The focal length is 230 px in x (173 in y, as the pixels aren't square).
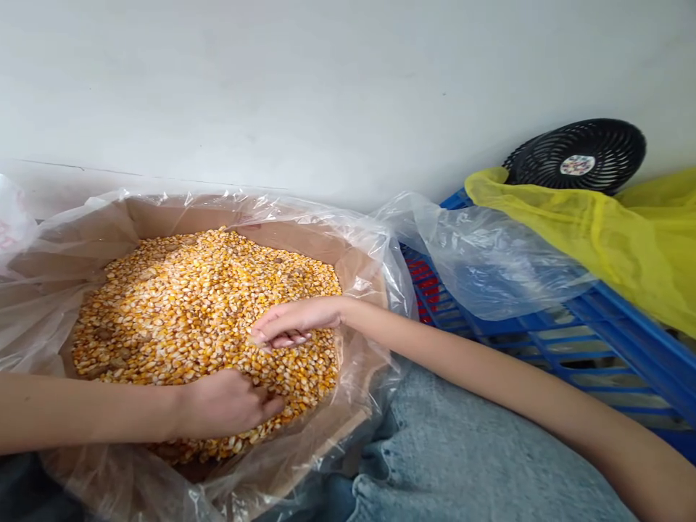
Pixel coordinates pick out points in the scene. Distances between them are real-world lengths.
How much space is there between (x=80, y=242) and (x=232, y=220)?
0.245 metres

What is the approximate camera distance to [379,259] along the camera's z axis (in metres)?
0.356

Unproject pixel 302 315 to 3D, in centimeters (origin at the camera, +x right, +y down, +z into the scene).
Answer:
(-4.5, 7.4, 23.4)

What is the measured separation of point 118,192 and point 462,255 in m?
0.502

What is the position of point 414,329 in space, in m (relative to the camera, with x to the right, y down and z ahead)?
(0.058, 0.089, 0.264)

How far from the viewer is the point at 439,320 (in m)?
0.494

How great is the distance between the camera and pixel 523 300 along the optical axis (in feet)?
1.117

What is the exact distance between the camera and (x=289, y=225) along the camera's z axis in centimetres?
41.9

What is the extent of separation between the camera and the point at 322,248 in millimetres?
460

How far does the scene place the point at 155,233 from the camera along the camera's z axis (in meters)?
0.338

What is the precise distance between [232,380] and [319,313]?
126 mm

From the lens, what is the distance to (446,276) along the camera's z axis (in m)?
0.345

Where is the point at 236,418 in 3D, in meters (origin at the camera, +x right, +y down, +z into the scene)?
(-0.097, 0.192, 0.188)

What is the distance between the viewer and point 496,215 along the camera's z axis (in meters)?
0.395

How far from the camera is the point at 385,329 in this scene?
0.869 ft

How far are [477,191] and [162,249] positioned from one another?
50.9cm

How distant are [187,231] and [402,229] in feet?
1.257

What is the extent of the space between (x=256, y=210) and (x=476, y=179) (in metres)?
0.317
